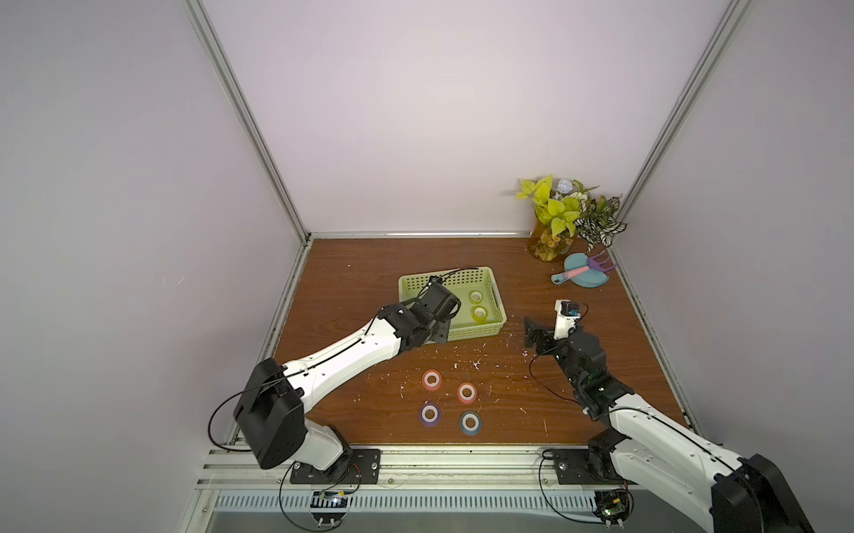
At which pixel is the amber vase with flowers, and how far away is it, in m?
(548, 247), 1.099 m
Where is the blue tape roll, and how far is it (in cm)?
(470, 421), 81.0 cm
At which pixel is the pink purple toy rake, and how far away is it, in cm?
(593, 264), 113.3 cm
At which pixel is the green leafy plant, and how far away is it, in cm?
(592, 220), 91.0 cm
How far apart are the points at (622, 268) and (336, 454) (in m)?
1.104
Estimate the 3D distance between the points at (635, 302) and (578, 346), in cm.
60.9
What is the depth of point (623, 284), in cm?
112.0
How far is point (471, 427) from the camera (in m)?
0.800
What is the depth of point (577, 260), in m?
1.143
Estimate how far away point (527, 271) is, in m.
1.128
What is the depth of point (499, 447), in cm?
77.8
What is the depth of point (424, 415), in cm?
82.1
